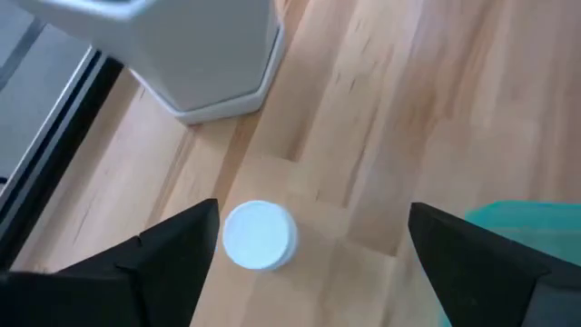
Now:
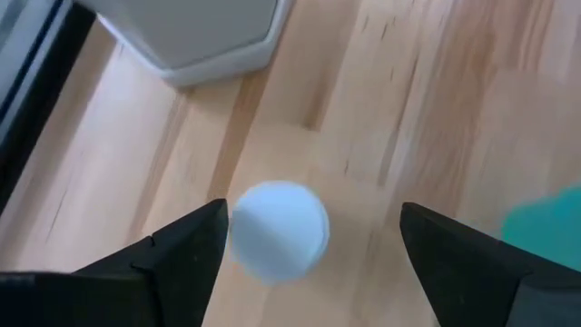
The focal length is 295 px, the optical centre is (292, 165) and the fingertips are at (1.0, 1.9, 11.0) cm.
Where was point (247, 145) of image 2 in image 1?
[240, 171]
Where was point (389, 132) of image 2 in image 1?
[352, 165]
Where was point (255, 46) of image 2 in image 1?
[249, 96]
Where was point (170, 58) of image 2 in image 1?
[182, 102]
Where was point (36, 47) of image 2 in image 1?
[78, 89]
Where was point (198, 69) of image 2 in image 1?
[204, 112]
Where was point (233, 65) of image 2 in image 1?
[232, 110]
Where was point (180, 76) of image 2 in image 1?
[189, 117]
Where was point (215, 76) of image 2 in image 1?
[217, 117]
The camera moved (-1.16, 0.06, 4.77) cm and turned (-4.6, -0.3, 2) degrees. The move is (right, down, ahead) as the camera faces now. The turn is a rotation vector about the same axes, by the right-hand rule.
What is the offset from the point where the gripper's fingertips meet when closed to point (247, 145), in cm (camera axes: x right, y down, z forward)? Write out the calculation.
Match in image 1: (240, 171)
Lens distortion: small
Corrected for the turn = (240, 171) rotated by (4.6, 0.3, -2) degrees = (241, 149)
Shift in x = 241 − 247 = -6 px, too small to triangulate
Estimated depth ≈ 18.5 cm
Right of the camera = (x − centre x) × depth / focal length = (247 − 292) × 18.5 / 295 = -2.8 cm
Down from the camera = (y − centre y) × depth / focal length = (145 − 165) × 18.5 / 295 = -1.3 cm
Offset = (right, down, depth) − fingertips = (-2.8, -1.3, 18.5) − (1.0, 1.9, 11.0) = (-3.8, -3.2, 7.5) cm
Is that point where the fingertips would close? no
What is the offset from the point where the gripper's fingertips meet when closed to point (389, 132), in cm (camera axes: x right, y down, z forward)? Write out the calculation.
Match in image 1: (352, 165)
Lens distortion: small
Corrected for the turn = (352, 165) rotated by (4.6, 0.3, -2) degrees = (353, 139)
Shift in x = 353 − 389 = -36 px
Pixels from centre = 353 − 292 = 61 px
Depth = (focal length × move right − pixels from centre × move ahead) / shift = (295 × (-1.16) − 61 × 4.77) / (-36) = (-342.2 − 290.97) / (-36) = -633.17 / (-36) = 17.6 cm
Right of the camera = (x − centre x) × depth / focal length = (389 − 292) × 17.6 / 295 = 5.8 cm
Down from the camera = (y − centre y) × depth / focal length = (132 − 165) × 17.6 / 295 = -2.0 cm
Offset = (right, down, depth) − fingertips = (5.8, -2.0, 17.6) − (1.0, 1.9, 11.0) = (4.8, -3.9, 6.6) cm
Is that point where the fingertips would close? no
